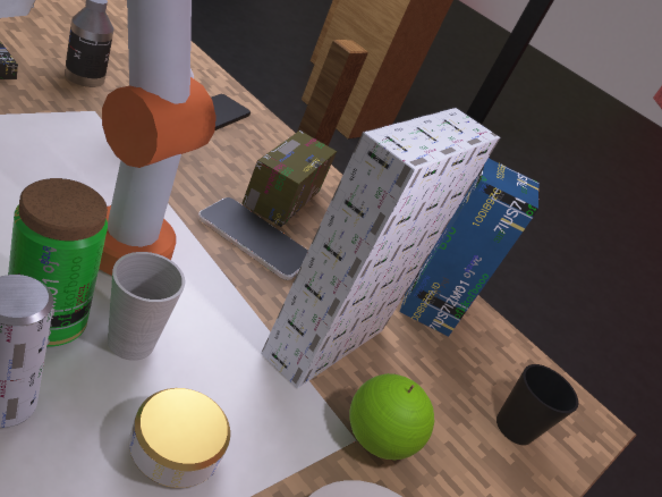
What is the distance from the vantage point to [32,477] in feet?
1.671

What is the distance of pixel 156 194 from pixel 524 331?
1590 mm

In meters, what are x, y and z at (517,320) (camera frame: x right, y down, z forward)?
(0.579, 0.224, 2.062)

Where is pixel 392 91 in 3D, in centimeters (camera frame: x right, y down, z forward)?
(24.2, -61.9, 259.4)

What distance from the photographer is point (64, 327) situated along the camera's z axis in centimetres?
59.4

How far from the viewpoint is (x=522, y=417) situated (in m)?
0.727

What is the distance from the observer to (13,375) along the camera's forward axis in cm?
48.9

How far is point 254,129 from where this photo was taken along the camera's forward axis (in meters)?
1.092

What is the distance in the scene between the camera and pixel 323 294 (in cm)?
62.6

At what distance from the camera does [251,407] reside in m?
0.646

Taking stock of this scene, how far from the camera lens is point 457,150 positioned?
59.0cm

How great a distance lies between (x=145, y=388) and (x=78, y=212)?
0.184 m

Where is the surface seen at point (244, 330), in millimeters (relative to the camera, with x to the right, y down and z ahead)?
(-97, 92, 724)

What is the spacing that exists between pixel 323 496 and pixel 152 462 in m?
0.157

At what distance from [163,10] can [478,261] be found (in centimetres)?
45.0

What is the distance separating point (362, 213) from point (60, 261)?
0.261m

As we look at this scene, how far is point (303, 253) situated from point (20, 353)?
43.9cm

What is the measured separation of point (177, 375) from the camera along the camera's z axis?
0.642m
